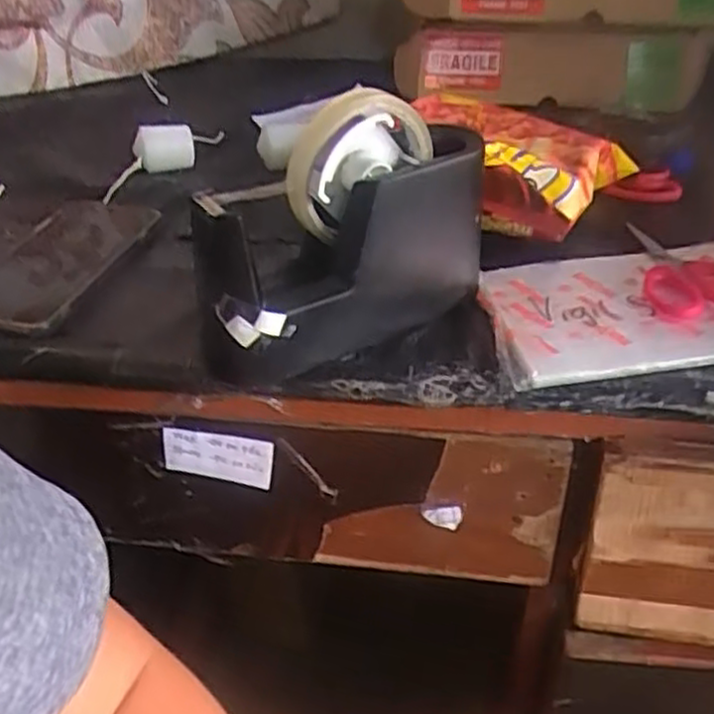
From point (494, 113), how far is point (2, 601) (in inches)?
19.55

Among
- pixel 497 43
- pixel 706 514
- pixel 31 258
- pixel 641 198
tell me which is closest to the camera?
pixel 706 514

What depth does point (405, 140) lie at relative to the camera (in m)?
0.424

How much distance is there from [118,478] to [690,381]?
0.353 metres

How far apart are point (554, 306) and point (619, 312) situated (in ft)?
0.127

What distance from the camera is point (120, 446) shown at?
47.5cm

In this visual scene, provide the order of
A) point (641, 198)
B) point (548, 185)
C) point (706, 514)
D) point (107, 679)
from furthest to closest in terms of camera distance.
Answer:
1. point (641, 198)
2. point (548, 185)
3. point (706, 514)
4. point (107, 679)

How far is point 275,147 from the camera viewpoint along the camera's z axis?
63.9 cm

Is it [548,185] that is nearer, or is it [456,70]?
[548,185]

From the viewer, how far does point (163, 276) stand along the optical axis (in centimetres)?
52.3

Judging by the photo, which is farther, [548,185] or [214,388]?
[548,185]

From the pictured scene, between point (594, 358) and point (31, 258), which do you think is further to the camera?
point (31, 258)

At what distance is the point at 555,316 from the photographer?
1.503ft

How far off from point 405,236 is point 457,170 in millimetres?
47

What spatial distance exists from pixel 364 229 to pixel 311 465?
14.8 centimetres

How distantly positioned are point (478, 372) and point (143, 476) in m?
0.225

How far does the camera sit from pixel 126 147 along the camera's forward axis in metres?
0.648

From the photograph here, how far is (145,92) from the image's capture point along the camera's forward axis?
0.768 meters

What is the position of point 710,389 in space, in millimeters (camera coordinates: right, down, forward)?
(194, 18, 414)

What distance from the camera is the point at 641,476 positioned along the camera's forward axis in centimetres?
42.2

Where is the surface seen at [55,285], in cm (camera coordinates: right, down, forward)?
(-37.0, -8.8, 92.4)

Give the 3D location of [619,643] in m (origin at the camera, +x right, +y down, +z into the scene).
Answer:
(0.174, 0.190, 0.501)

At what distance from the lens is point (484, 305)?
1.542ft
